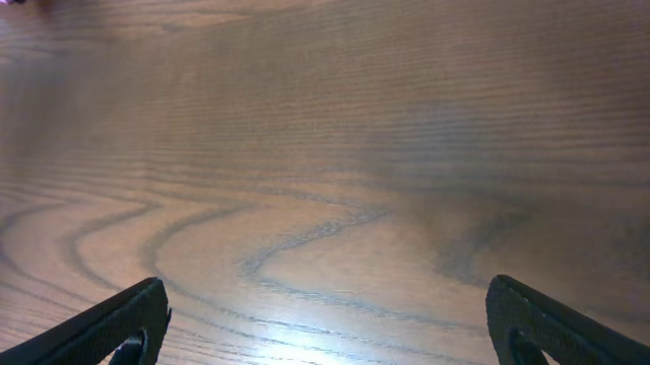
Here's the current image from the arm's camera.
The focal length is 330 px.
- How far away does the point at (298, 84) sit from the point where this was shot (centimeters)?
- Somewhere near 26.4 cm.
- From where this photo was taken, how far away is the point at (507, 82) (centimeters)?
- Depth: 21.3 cm.
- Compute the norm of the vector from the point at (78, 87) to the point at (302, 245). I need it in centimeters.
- I'd say 31.7 cm.
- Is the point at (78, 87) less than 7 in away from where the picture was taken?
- no
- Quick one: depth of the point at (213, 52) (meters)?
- Looks like 0.303 m.
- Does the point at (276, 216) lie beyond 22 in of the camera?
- no
